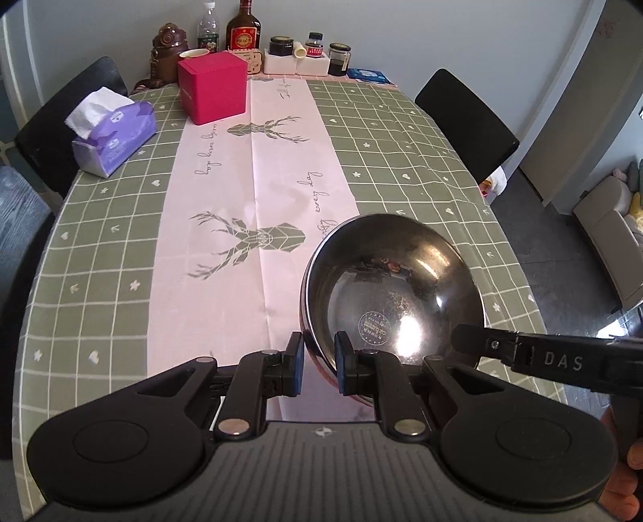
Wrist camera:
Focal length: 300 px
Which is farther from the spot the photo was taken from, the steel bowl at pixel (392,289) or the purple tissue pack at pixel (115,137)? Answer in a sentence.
The purple tissue pack is the more distant one.
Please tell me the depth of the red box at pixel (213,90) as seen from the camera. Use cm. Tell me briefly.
Approximately 48.1 centimeters.
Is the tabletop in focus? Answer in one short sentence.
Yes, the tabletop looks reasonably sharp.
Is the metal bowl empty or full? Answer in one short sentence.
The metal bowl is empty.
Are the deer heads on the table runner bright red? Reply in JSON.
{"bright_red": false, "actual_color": "green"}
